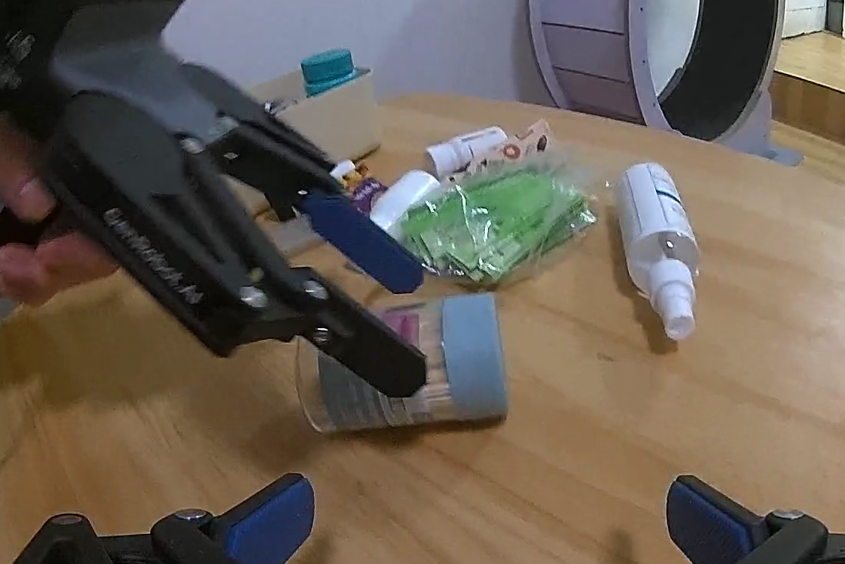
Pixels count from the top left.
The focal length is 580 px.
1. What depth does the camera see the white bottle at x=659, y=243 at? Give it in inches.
Roughly 10.6 inches from the viewpoint.
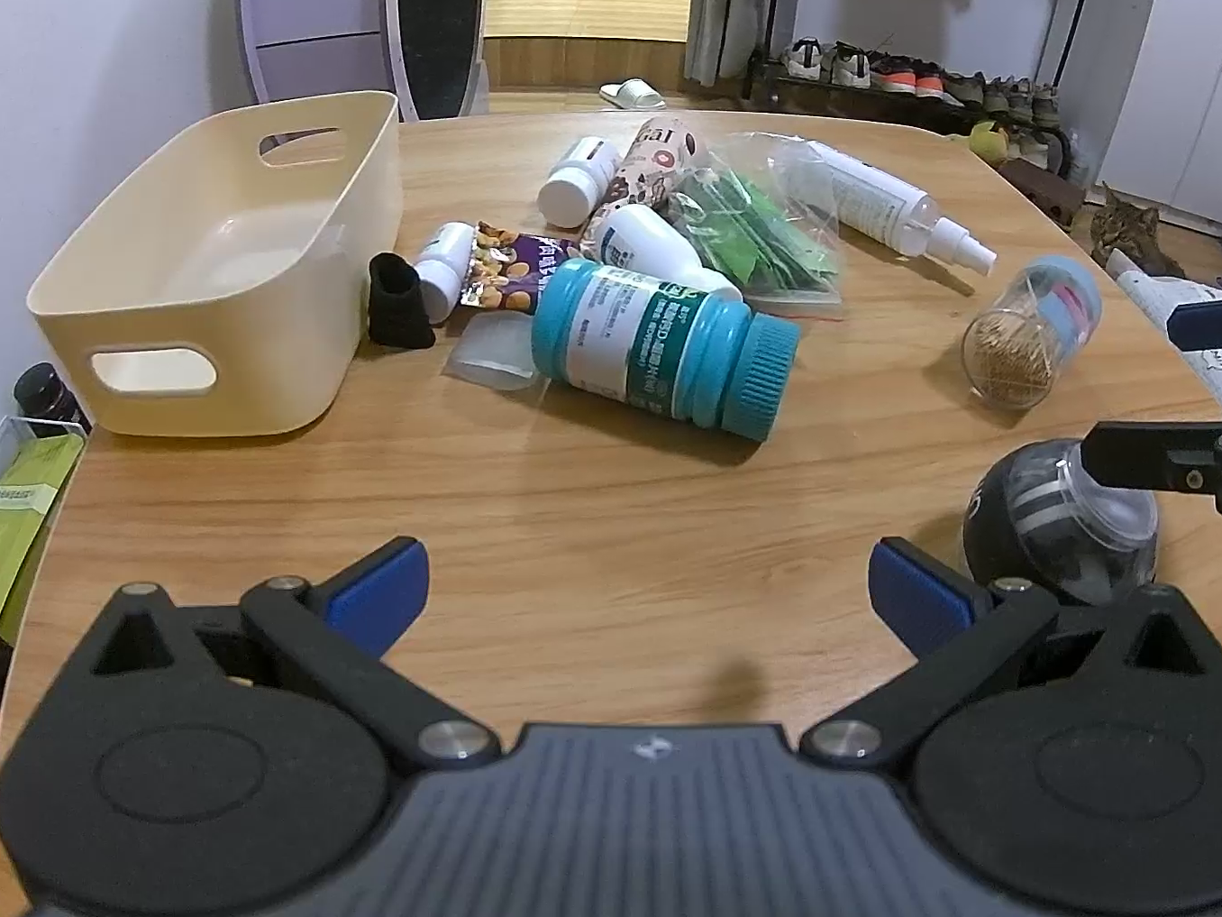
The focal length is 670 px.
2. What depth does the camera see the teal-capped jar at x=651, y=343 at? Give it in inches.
Roughly 8.8 inches from the viewpoint.
